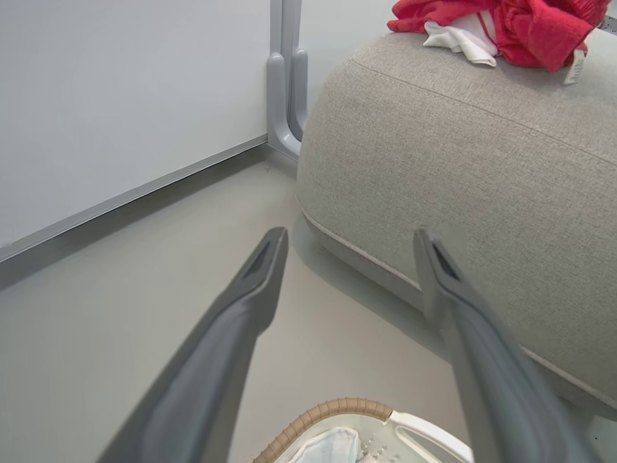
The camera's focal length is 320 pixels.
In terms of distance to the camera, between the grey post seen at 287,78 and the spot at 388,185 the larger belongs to the grey post seen at 287,78.
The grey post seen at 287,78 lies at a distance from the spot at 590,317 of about 63 centimeters.
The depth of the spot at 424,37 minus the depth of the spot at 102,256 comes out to -17 centimeters.
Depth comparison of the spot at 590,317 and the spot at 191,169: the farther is the spot at 191,169.
